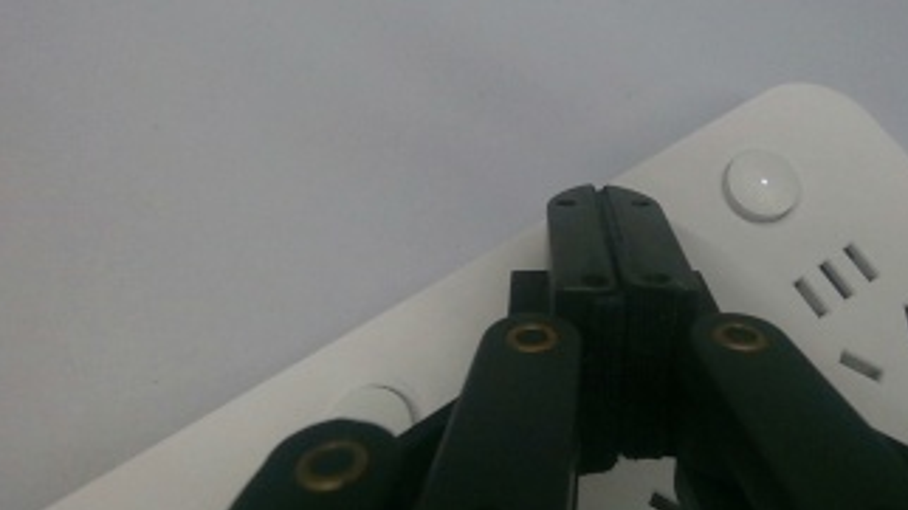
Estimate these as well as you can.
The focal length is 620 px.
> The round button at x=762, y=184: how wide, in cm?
around 1.5 cm
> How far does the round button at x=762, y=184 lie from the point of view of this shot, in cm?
around 11.6 cm
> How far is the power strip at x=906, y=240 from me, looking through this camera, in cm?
around 11.4 cm
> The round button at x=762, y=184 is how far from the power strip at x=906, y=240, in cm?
around 2.8 cm
